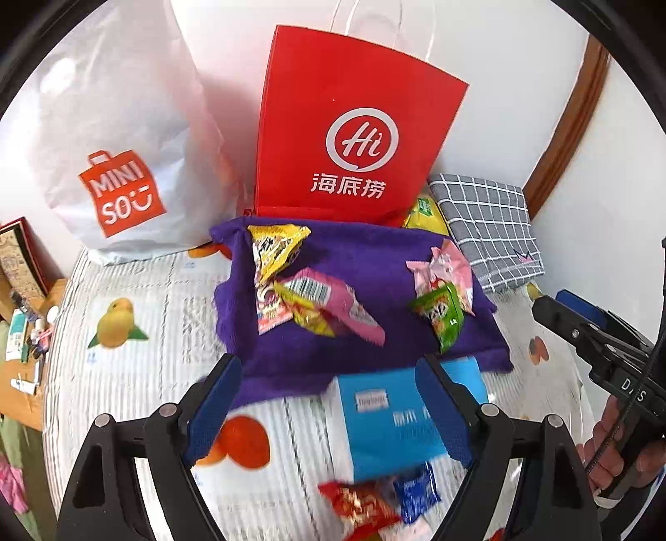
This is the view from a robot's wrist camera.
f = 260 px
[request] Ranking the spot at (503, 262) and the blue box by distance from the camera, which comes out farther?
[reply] the spot at (503, 262)
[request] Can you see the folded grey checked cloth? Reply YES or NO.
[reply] YES
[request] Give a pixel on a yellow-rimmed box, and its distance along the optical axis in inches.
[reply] no yellow-rimmed box visible
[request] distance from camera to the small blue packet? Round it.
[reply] 6 inches
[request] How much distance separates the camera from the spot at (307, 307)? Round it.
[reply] 9 inches
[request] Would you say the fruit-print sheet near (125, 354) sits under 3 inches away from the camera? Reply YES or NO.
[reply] NO
